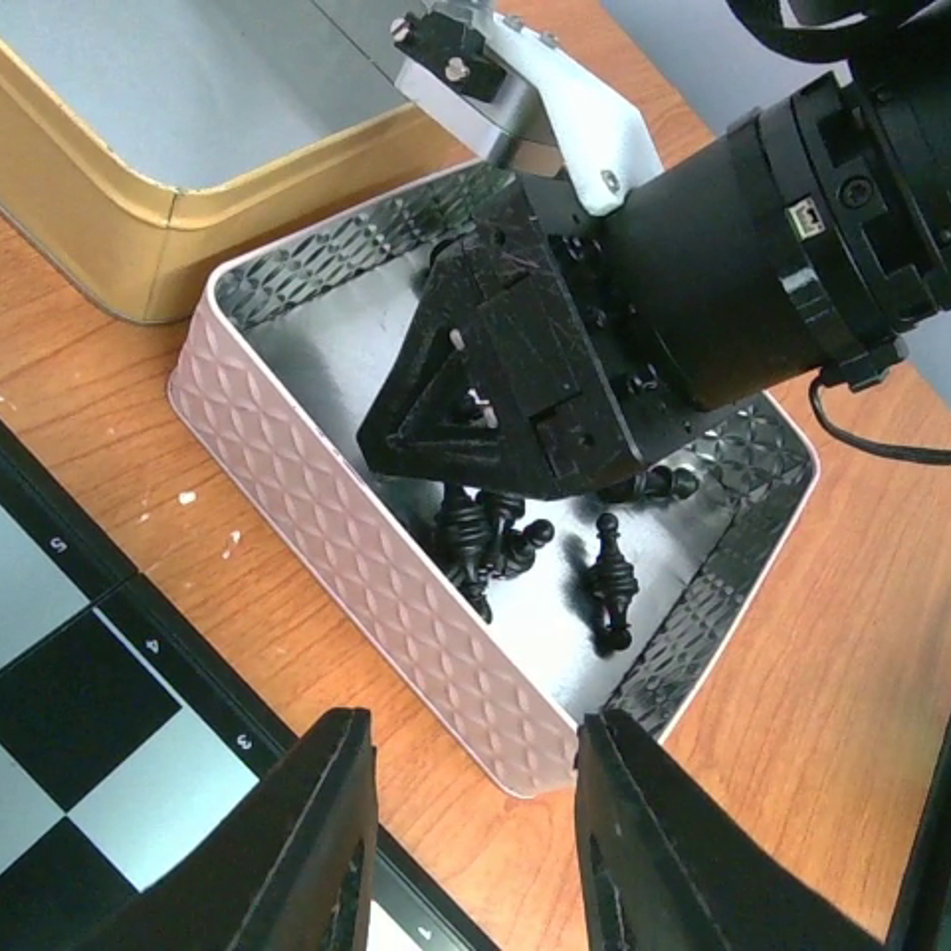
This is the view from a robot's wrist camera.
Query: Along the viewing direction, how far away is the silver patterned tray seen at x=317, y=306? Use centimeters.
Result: 27.0 cm
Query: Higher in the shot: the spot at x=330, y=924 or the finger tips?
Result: the finger tips
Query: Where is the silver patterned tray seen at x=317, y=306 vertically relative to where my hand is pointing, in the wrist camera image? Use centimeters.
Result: up: 1.3 cm
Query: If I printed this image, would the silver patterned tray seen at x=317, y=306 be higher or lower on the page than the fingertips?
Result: higher
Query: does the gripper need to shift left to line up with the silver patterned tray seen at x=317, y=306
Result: yes
